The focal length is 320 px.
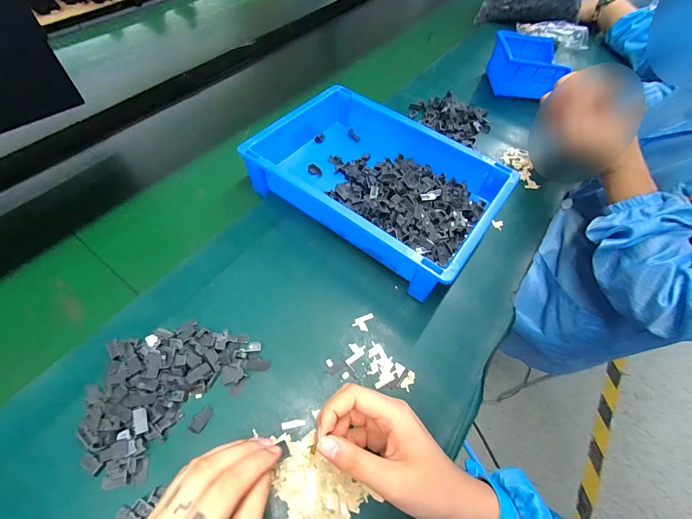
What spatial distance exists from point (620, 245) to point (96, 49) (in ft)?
3.11

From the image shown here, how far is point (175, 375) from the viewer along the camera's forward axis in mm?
300

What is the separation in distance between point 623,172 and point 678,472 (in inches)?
42.50

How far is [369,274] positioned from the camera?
15.56 inches

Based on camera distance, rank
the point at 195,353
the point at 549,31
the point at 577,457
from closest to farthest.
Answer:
the point at 195,353, the point at 549,31, the point at 577,457

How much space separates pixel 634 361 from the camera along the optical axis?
110.6 cm

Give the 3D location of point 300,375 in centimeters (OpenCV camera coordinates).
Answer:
(-4.6, 11.9, 32.8)

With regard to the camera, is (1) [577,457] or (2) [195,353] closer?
(2) [195,353]

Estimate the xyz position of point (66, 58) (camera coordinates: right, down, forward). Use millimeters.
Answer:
(-519, -373, 593)

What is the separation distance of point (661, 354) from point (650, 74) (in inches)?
42.47

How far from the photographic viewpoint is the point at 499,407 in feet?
3.31

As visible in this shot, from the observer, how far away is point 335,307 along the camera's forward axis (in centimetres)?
36.6

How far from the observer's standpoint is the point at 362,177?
0.46 metres

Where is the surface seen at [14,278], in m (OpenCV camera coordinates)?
(-0.373, 0.022, 0.360)

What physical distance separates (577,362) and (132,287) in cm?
77.5

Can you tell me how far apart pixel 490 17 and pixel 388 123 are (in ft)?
1.99

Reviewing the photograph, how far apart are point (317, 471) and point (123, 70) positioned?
792 mm

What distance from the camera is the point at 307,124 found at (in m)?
0.49

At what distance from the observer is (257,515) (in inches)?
8.82

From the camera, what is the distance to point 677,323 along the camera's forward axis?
0.37m

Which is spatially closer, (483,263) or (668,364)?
(483,263)

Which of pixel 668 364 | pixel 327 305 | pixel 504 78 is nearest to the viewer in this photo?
pixel 327 305

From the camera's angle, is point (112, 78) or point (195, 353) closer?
point (195, 353)
